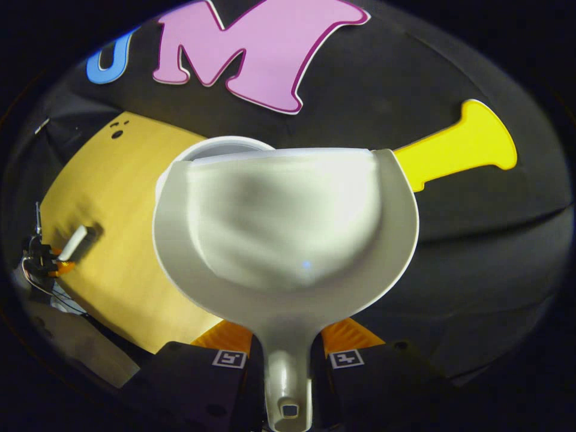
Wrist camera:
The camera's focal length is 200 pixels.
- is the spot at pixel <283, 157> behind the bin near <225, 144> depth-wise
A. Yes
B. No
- B
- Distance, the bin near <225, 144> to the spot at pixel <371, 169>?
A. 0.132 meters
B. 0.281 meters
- B
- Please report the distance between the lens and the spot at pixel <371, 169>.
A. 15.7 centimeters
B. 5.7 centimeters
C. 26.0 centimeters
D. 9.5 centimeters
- A
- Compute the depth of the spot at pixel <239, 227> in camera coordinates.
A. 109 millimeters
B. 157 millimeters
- B
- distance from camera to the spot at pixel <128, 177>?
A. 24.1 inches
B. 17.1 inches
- B
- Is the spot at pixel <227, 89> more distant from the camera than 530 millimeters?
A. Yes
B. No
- B
